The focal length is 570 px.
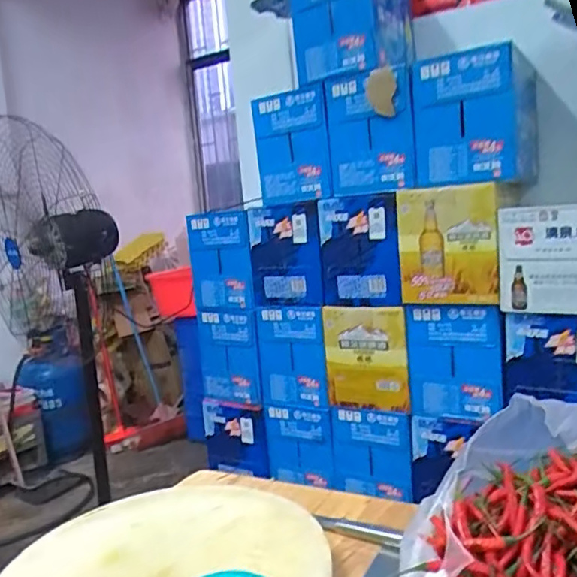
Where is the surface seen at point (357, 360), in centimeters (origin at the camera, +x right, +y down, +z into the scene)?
(18.2, 18.8, 148.7)

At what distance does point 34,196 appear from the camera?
143.4cm

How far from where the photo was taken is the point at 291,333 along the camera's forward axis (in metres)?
1.595

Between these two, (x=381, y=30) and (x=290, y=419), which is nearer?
(x=381, y=30)

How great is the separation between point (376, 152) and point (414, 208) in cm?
19.3

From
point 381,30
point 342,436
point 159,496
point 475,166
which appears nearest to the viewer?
point 159,496

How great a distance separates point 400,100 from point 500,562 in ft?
3.652

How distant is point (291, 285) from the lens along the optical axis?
62.20 inches

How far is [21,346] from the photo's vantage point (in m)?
2.557

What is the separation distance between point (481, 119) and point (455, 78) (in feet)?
0.353

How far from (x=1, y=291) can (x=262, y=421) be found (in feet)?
2.890

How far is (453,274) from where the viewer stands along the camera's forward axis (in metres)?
1.316

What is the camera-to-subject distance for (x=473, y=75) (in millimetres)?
1258

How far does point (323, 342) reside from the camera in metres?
1.537

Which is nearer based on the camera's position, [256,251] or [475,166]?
[475,166]

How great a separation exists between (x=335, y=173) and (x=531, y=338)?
61.1cm

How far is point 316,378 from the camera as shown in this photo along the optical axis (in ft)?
5.204

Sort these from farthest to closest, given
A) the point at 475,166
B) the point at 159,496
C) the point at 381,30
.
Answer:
1. the point at 381,30
2. the point at 475,166
3. the point at 159,496

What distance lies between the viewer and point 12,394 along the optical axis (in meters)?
2.620

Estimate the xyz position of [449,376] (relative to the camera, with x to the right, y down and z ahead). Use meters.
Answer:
(0.394, 0.214, 1.391)

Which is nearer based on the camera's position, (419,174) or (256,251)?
(419,174)

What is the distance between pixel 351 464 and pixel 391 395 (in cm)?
24.8

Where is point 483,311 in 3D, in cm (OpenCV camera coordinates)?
(45.2, 5.3, 131.7)
